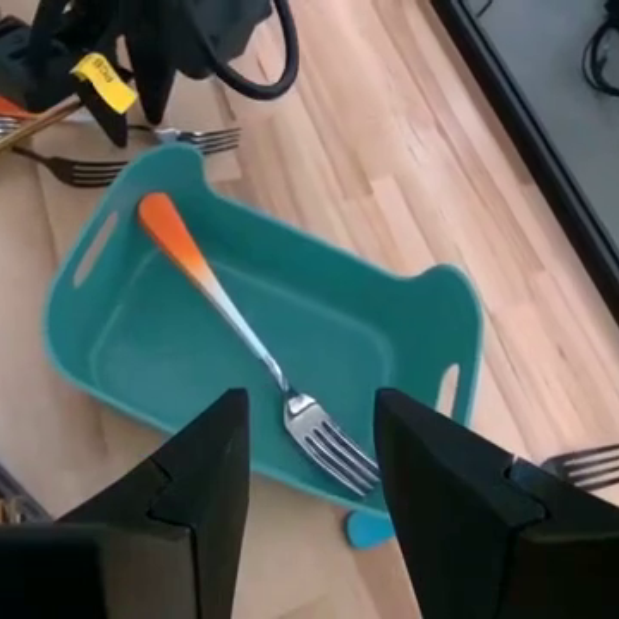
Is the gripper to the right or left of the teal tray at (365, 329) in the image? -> left
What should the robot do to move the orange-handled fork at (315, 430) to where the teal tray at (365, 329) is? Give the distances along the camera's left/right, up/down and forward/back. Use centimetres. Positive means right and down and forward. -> (+3.6, -5.6, +4.6)
